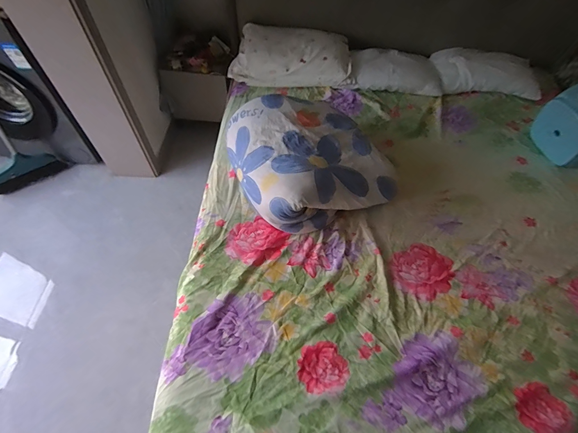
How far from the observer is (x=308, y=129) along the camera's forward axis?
43.69 inches

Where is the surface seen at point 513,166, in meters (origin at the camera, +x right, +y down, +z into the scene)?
(0.966, -0.215, 1.351)

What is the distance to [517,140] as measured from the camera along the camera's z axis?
1.42 metres

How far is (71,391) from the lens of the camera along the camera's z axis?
1255 millimetres

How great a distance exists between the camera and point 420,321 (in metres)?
0.96

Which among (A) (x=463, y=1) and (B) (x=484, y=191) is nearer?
(B) (x=484, y=191)

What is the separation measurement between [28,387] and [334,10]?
2.33m

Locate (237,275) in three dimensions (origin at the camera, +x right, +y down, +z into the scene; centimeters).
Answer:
(-16.6, 19.3, 102.0)

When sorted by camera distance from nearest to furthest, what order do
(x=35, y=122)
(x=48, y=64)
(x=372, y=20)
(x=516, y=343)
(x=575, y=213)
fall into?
(x=516, y=343) → (x=575, y=213) → (x=48, y=64) → (x=35, y=122) → (x=372, y=20)

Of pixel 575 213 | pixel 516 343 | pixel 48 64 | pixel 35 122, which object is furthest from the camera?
pixel 35 122

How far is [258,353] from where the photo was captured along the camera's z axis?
894mm

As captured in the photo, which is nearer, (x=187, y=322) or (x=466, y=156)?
(x=187, y=322)

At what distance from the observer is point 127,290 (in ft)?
4.82

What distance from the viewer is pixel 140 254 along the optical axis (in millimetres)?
1545

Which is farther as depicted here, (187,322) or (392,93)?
(392,93)

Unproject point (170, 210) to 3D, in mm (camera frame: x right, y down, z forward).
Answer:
(-627, -34, 1655)

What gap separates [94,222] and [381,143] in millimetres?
1538

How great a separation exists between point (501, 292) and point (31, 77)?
206.9 centimetres

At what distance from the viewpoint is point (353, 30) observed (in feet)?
6.00

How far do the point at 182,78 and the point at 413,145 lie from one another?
126.9 cm

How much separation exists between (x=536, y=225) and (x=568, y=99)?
54.0 cm

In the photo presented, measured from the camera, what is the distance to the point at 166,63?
1690mm

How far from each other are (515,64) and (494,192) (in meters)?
0.83
